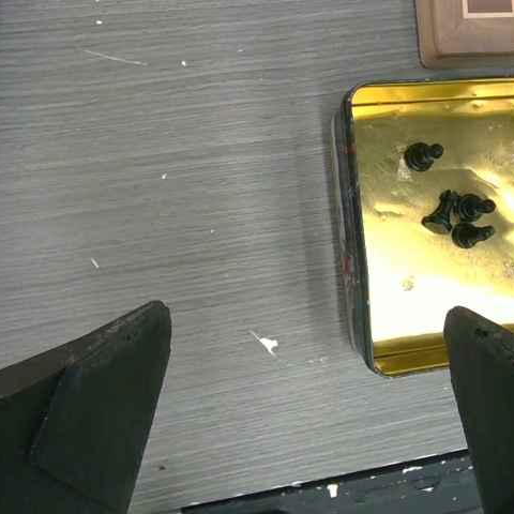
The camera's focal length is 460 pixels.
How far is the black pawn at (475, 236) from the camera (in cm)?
32.2
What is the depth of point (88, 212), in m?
0.287
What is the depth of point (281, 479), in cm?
31.2
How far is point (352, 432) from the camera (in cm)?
31.8
